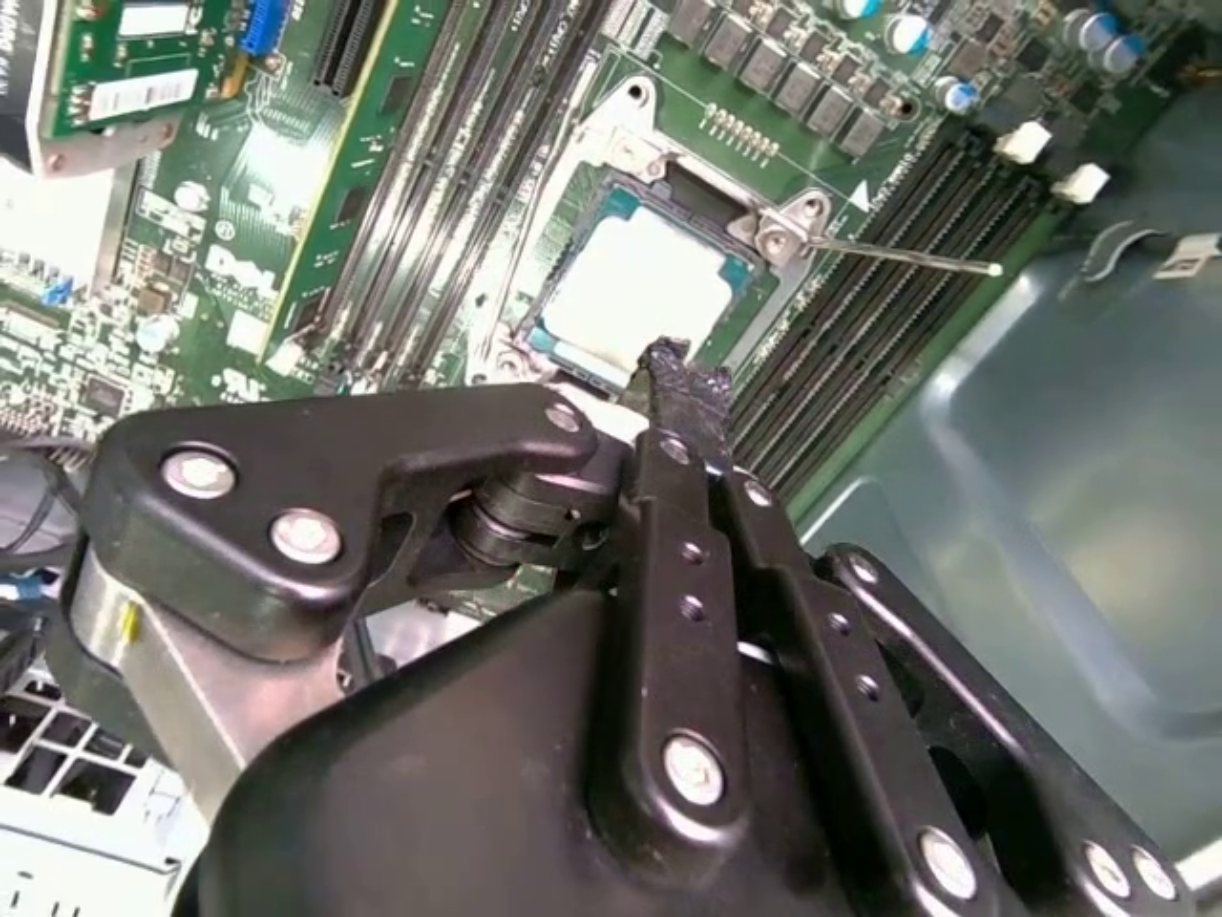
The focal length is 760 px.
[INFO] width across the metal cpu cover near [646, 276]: 4.5 centimeters
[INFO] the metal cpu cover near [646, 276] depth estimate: 20.8 centimeters
